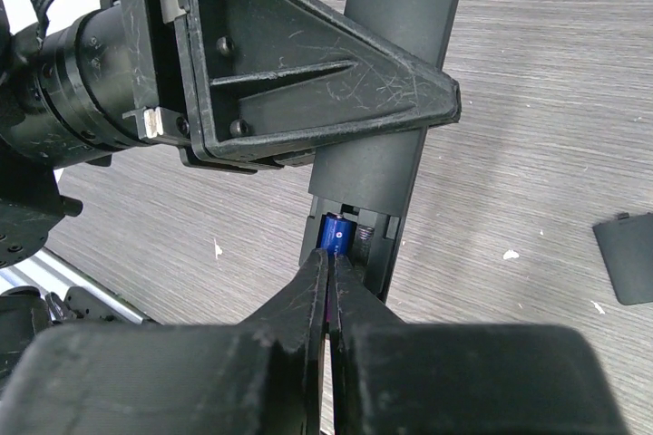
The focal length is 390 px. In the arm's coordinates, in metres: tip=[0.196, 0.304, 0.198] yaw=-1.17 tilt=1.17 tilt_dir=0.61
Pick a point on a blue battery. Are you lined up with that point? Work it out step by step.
Blue battery: at (335, 234)
Going straight down, the gripper lands at: (434, 291)
Offset right in the image ~ 0.006 m (as if seen from straight overhead; perspective puts the point's pixel left of the landing spot)
Offset up in the image ~ 0.009 m
Image right, in the arm's axes = (cos(yaw), sin(yaw)) = (cos(-1.17), sin(-1.17)) = (0.390, -0.921)
Image up, in the arm's axes = (-sin(yaw), cos(yaw)) = (0.921, 0.390)
Move = offset right * image right + offset up * image up = 0.006 * (0.390, -0.921) + 0.009 * (0.921, 0.390) = (0.011, -0.002) m
Target = tip + move = (0.196, 0.304) + (0.011, -0.002) = (0.207, 0.302) m
Length of the move = sqrt(0.011**2 + (-0.002)**2) = 0.011 m
Lined up (within 0.02 m)? 0.011 < 0.02, so yes
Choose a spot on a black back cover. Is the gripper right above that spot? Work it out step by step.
Black back cover: at (640, 256)
Going straight down, the gripper lands at: (434, 291)
Offset right in the image ~ 0.137 m
Offset up in the image ~ 0.019 m
Image right, in the arm's axes = (cos(yaw), sin(yaw)) = (cos(-1.17), sin(-1.17)) = (0.390, -0.921)
Image up, in the arm's axes = (-sin(yaw), cos(yaw)) = (0.921, 0.390)
Move = offset right * image right + offset up * image up = 0.137 * (0.390, -0.921) + 0.019 * (0.921, 0.390) = (0.071, -0.119) m
Target = tip + move = (0.196, 0.304) + (0.071, -0.119) = (0.267, 0.185) m
Length of the move = sqrt(0.071**2 + (-0.119)**2) = 0.139 m
Lined up (within 0.02 m)? 0.139 >= 0.02, so no
